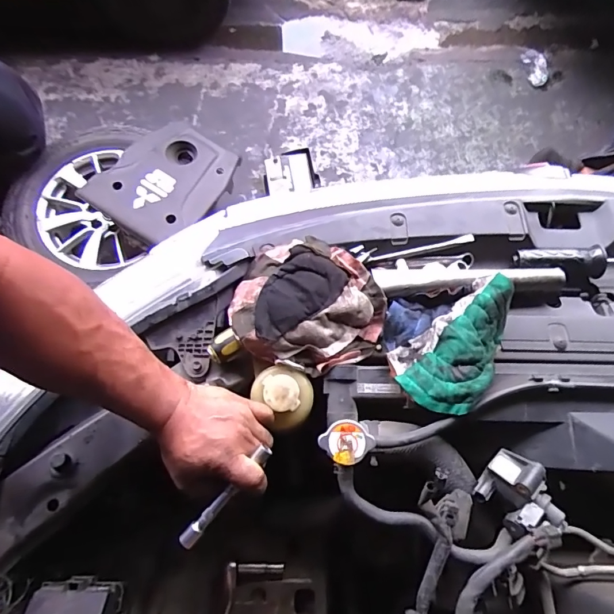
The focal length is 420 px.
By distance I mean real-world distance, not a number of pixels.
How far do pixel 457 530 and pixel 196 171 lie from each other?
4.573ft

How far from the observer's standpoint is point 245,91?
1.98m

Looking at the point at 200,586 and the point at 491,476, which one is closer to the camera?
the point at 491,476

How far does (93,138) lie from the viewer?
1554mm

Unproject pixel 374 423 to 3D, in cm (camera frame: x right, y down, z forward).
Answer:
(7.8, 13.4, 48.8)

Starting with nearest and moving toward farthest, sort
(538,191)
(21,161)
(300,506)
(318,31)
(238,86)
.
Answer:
(300,506) < (538,191) < (21,161) < (238,86) < (318,31)

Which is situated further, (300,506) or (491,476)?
(300,506)

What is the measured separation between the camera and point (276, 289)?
508 mm

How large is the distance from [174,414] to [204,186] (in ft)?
4.05

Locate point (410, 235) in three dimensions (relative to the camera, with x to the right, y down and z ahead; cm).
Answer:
(14.0, -9.6, 57.5)

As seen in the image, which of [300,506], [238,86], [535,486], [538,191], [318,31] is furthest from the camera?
[318,31]

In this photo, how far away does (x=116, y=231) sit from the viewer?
1.50 metres

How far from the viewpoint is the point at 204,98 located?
1972mm

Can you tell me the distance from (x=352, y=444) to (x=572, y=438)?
0.25 m

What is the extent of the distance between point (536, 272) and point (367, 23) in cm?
226.0

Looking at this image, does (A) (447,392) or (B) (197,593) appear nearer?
(A) (447,392)

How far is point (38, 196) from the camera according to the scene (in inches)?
58.77

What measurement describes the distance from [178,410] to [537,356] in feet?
1.38

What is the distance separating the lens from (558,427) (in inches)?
18.47

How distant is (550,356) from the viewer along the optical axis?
514mm

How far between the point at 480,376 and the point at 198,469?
30.9 cm

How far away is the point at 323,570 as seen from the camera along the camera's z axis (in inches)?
23.37

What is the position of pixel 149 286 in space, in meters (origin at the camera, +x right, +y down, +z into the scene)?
(-0.228, -0.030, 0.611)
